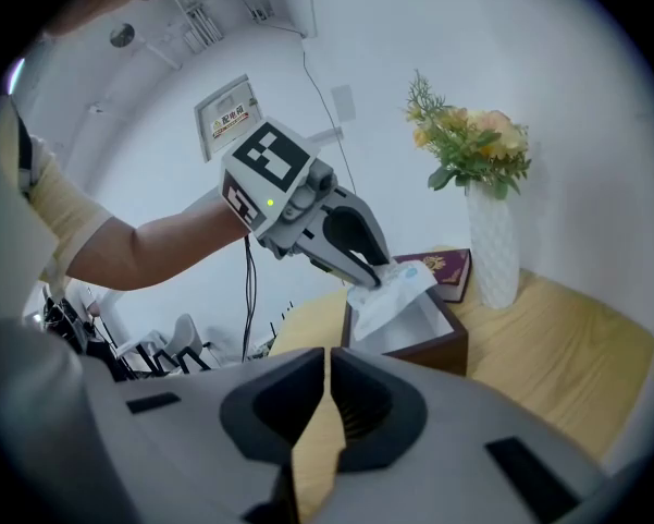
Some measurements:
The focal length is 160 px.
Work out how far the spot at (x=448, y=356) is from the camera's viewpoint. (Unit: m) 0.117 m
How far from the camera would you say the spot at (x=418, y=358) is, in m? 0.123 m
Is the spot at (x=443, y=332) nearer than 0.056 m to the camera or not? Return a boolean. false
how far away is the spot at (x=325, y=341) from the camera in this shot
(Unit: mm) 333 mm
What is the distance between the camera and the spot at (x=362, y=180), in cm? 86.0 cm
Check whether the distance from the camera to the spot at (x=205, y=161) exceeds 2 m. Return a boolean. false
